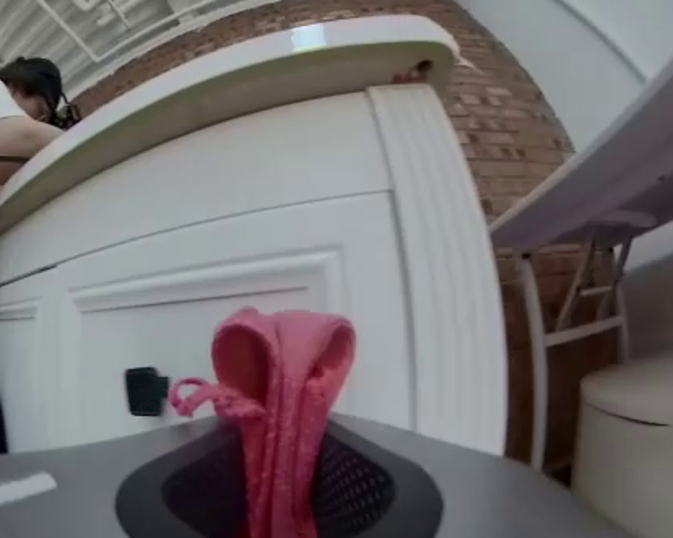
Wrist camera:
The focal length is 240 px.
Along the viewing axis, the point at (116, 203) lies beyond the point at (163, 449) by 0.11 m.
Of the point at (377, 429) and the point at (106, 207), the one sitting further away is the point at (106, 207).
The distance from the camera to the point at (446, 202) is 0.14 m.
